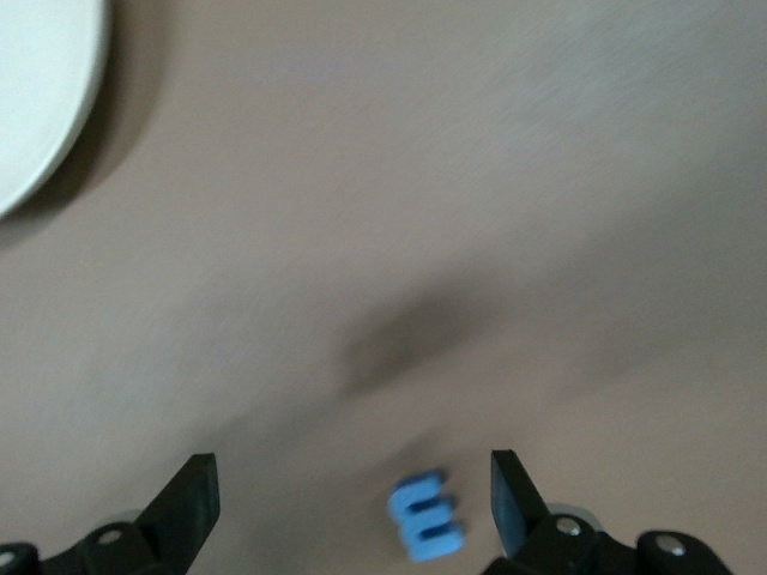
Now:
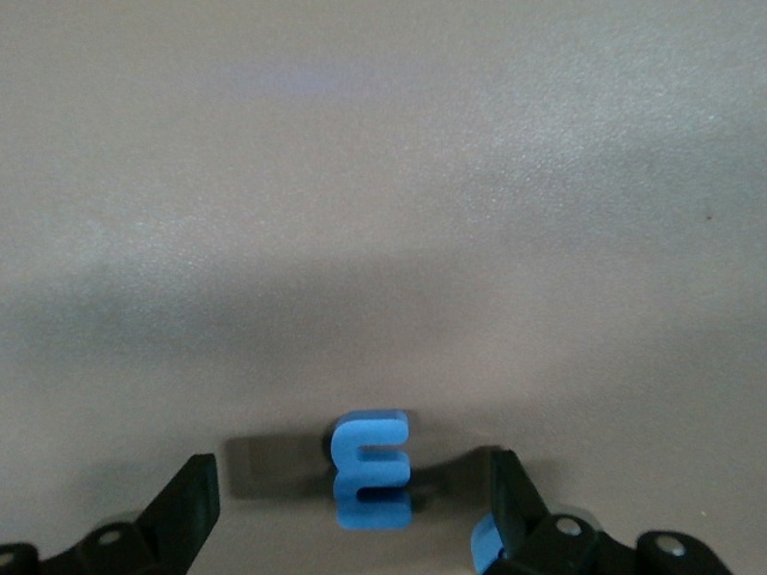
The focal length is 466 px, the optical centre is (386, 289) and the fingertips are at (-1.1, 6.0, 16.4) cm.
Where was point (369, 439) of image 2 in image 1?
[417, 495]
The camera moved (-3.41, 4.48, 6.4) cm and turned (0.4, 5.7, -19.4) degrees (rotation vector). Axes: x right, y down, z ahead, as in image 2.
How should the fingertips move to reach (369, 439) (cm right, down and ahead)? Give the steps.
Match in image 1: (417, 495)
Lens distortion: small
Without the rotation = (417, 495) rotated by (-0.4, -5.7, 19.4) degrees = (300, 491)
Disparity in x = 300 - 369 = -69 px
Pixels from centre = 300 - 386 = -86 px
Depth = (focal length * move right - pixels from centre * move ahead) / disparity = (466 * (-3.41) - (-86) * 6.4) / (-69) = (-1589.06 - (-550.4)) / (-69) = -1038.66 / (-69) = 15.1 cm
Right of the camera = (x - centre x) * depth / focal length = (369 - 386) * 15.1 / 466 = -0.6 cm
Down from the camera = (y - centre y) * depth / focal length = (439 - 289) * 15.1 / 466 = 4.9 cm
Offset = (right, down, depth) - fingertips = (-0.6, 4.9, 15.1) - (-1.1, 6.0, 16.4) = (0.5, -1.1, -1.3) cm
Is that point where the fingertips would close? maybe
